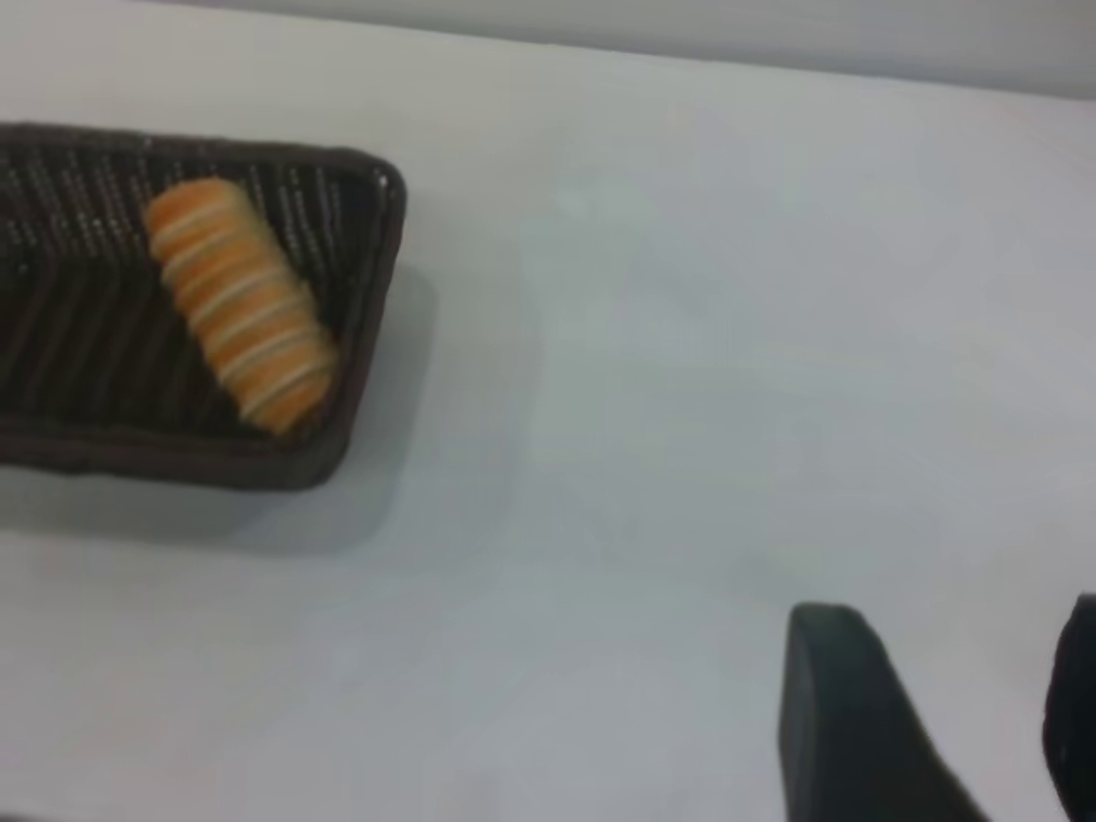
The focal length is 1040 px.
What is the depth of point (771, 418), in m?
0.574
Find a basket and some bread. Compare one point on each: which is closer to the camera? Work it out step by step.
Basket: at (108, 386), depth: about 58.8 cm
Bread: at (249, 309), depth: about 53.0 cm
Comparison: 53.0 < 58.8
Closer to the camera: bread
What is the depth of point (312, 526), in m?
0.545
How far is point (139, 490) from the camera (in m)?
0.560
